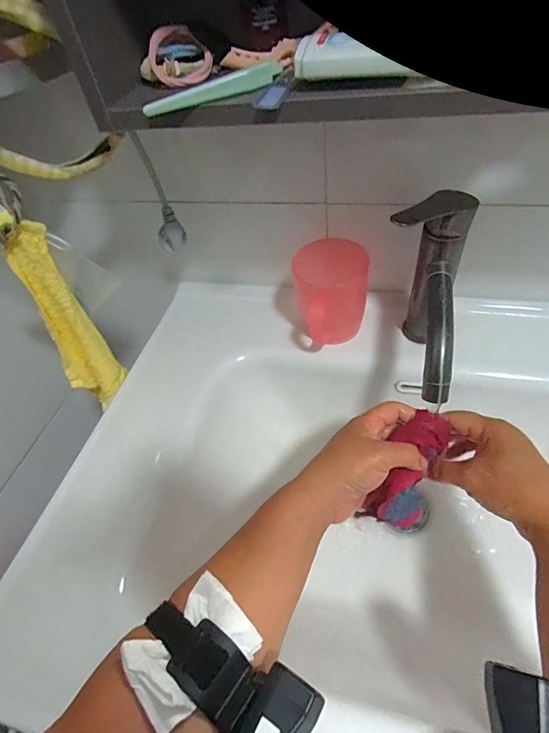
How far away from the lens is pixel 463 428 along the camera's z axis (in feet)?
1.200

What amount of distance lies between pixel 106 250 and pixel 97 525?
1.346ft

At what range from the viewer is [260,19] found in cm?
30.7

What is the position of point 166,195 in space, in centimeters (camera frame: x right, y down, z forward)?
(-13.0, -20.6, 48.4)

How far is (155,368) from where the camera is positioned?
0.494 meters

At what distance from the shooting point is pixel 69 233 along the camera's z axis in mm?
574

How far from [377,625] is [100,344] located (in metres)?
0.436

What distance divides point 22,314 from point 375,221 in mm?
558

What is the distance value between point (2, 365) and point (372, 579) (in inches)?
24.00

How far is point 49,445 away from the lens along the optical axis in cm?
69.2

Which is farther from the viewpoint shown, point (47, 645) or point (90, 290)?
point (90, 290)

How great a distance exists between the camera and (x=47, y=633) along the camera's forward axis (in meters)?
0.335

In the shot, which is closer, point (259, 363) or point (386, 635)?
point (386, 635)

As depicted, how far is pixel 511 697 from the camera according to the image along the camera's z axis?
0.228 meters

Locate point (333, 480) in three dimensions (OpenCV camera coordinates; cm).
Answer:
(4.8, 9.2, 32.6)

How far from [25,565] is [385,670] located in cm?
33.9

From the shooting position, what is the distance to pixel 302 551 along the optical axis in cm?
30.9

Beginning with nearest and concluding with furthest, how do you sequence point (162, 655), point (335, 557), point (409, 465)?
point (162, 655), point (409, 465), point (335, 557)

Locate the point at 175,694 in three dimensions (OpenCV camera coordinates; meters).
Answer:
(-0.054, 0.179, 0.220)

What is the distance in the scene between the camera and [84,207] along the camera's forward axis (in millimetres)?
556

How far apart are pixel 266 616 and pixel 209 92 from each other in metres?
0.373

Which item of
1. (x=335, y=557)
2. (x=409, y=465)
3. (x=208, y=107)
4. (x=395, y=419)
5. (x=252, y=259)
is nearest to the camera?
(x=208, y=107)

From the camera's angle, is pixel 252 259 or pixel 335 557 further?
pixel 252 259
